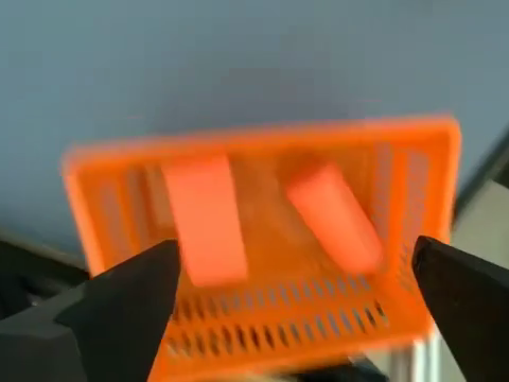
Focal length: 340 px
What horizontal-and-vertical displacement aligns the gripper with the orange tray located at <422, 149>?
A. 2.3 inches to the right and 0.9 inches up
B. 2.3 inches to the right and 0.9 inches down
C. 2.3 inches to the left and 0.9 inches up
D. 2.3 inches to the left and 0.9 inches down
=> A
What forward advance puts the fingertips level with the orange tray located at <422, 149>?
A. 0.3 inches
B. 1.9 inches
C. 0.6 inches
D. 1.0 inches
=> B
